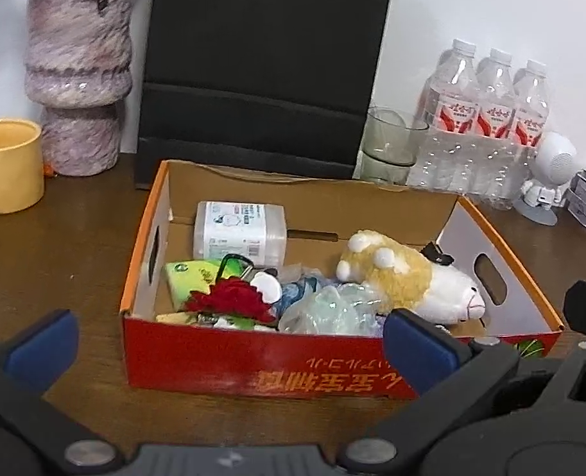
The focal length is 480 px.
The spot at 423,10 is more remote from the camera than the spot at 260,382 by 26.1 cm.
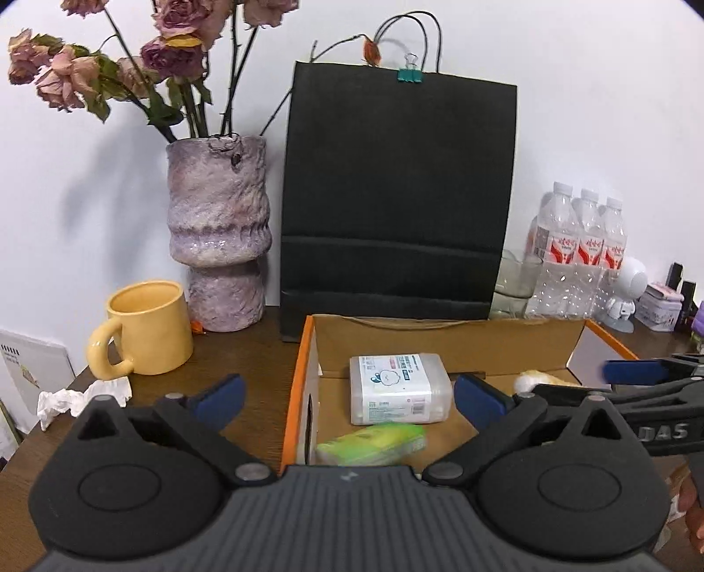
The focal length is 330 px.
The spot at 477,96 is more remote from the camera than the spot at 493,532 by 24.9 cm.
